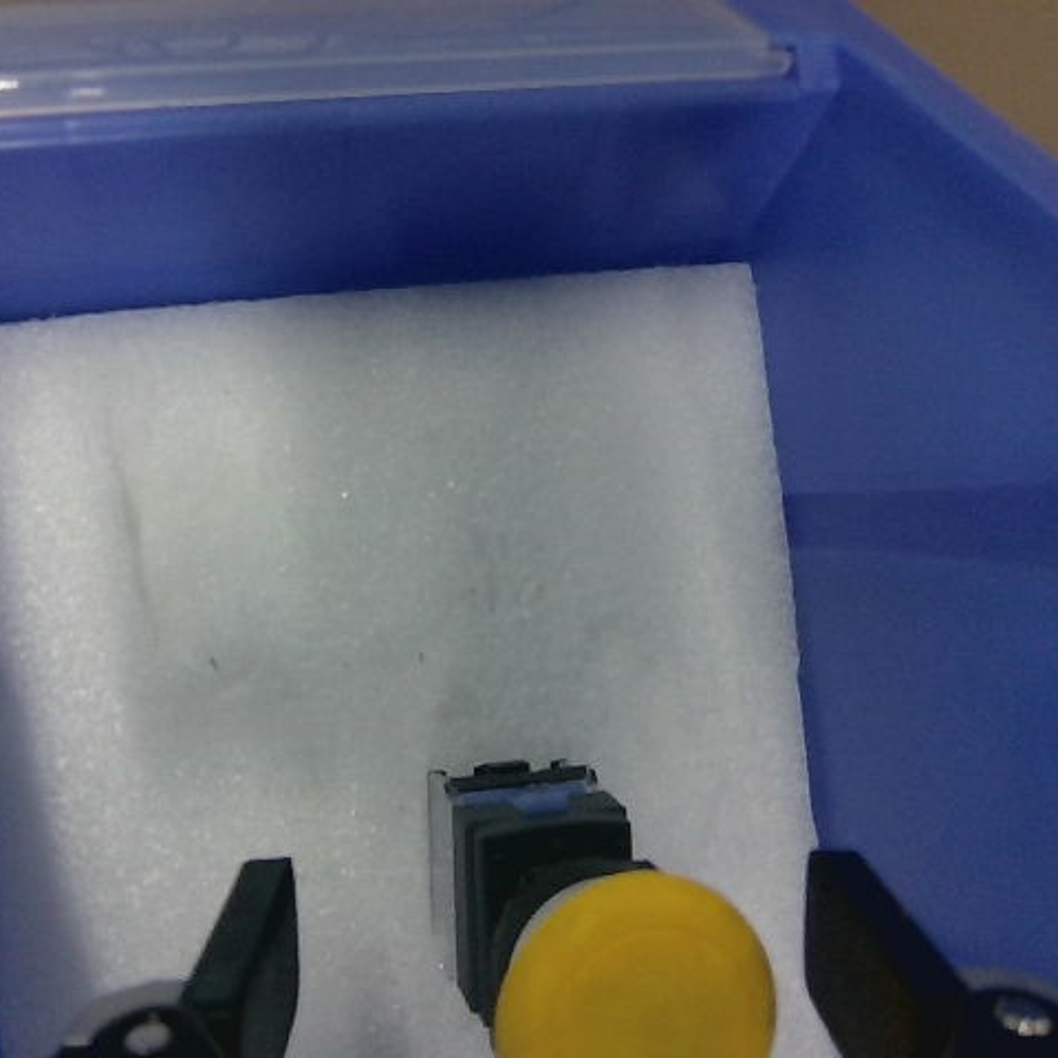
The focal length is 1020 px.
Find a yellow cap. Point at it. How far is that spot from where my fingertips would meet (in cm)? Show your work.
Where the fingertips would meet: at (545, 899), depth ≈ 16.0 cm
Yellow cap: at (644, 968), depth ≈ 12.9 cm
Ahead = object depth - fingertip depth = 12.9 - 16.0 = -3.1 cm
Right of the fingertips ≈ 1.0 cm
Down from the fingertips ≈ -0.2 cm
Distance = sqrt(ahead^2 + right^2 + down^2) = sqrt((-3.1)^2 + 1.0^2 + (-0.2)^2) = 3.3 cm
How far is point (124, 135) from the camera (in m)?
0.156
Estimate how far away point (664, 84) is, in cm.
17.5
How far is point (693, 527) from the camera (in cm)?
21.5
